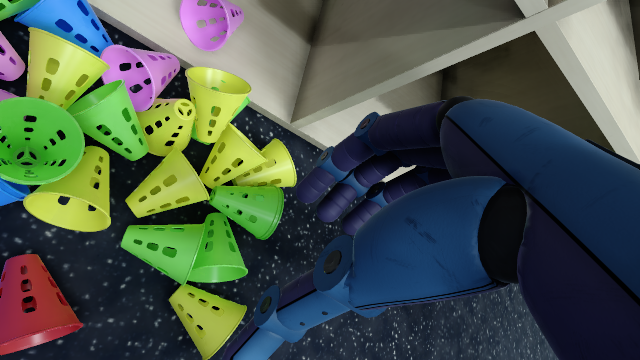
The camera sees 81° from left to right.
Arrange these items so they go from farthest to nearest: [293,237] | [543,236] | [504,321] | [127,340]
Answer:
[504,321] → [293,237] → [127,340] → [543,236]

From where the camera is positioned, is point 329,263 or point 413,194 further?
point 329,263

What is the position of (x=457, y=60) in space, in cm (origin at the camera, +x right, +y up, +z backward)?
(14.8, 12.8, -40.0)

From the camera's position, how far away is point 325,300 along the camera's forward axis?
0.406 feet

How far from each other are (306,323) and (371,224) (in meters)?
0.05

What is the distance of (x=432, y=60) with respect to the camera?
40.7 centimetres

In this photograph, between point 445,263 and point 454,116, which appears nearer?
point 445,263

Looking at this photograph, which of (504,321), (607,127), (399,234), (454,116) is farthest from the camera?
(504,321)

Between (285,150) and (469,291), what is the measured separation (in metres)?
0.45

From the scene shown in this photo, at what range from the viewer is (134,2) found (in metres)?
0.47

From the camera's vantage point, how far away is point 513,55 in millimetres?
822

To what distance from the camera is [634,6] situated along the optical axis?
668 millimetres

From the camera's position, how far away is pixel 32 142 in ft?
1.25

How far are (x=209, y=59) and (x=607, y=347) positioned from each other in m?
0.55

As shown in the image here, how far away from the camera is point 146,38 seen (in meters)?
0.47

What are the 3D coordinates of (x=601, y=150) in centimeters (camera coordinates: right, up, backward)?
(6.4, 0.7, -8.4)

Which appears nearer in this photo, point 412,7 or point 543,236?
point 543,236

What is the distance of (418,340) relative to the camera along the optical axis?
2.501ft

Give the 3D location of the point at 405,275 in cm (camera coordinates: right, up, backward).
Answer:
(2.2, -2.4, -9.5)

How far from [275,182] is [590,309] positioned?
0.53m

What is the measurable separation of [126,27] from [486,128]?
19.39 inches

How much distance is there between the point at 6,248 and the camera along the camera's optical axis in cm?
36.8

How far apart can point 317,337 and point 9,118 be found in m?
0.49
